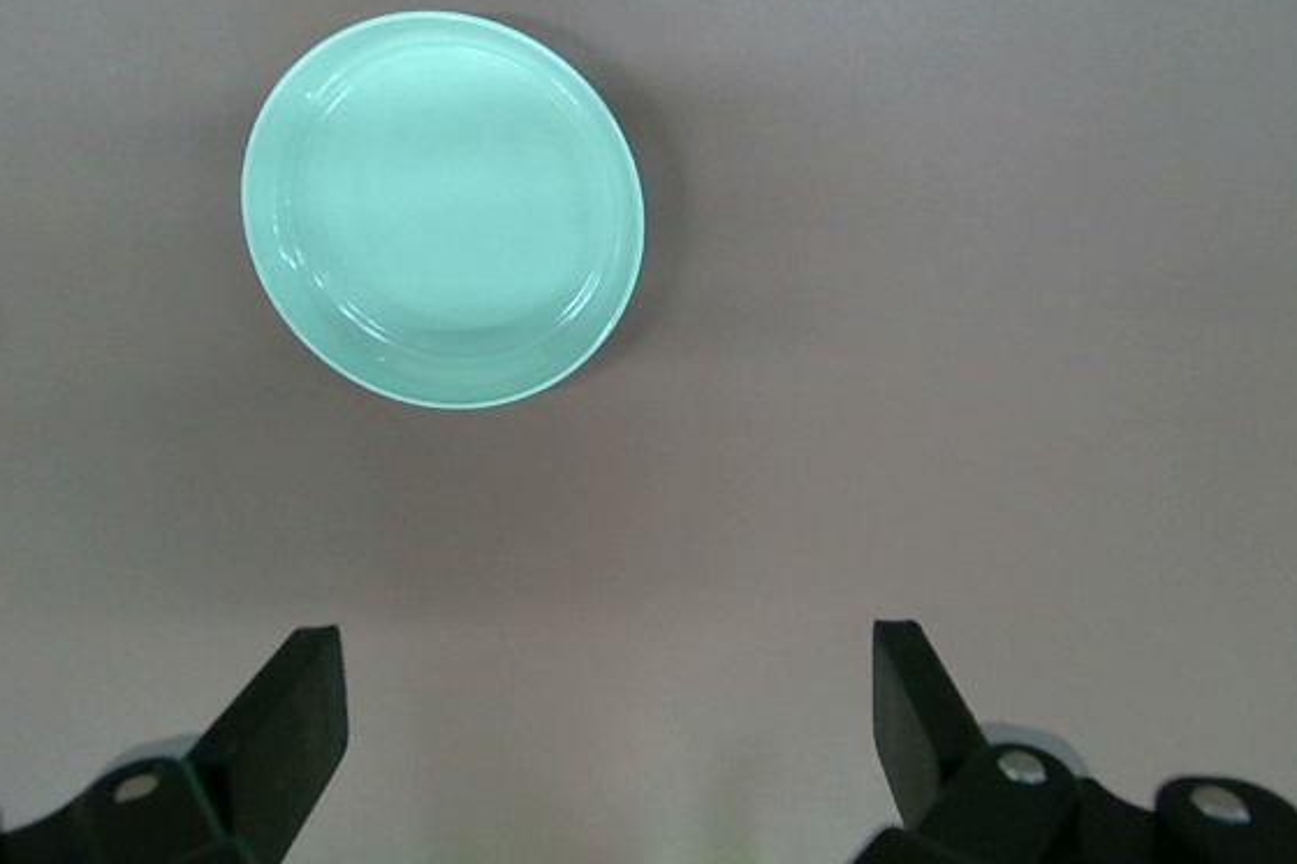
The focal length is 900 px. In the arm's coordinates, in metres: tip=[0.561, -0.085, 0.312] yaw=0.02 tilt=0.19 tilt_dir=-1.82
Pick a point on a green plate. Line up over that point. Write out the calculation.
Green plate: at (448, 207)
Spot straight below the gripper: (671, 247)
Error right in the image ≈ -0.114 m
Error up in the image ≈ 0.021 m
Image right, in the arm's axes = (cos(yaw), sin(yaw)) = (cos(0.02), sin(0.02)) = (1.000, 0.020)
Image up, in the arm's axes = (-sin(yaw), cos(yaw)) = (-0.020, 1.000)
Move = error right × image right + error up × image up = -0.114 × (1.000, 0.020) + 0.021 × (-0.020, 1.000) = (-0.114, 0.019) m
Goal = tip + move = (0.561, -0.085) + (-0.114, 0.019) = (0.447, -0.066) m
Length of the move = √((-0.114)² + 0.019²) = 0.116 m
Lined up already (within 0.02 m)? 0.116 ≥ 0.02, so no
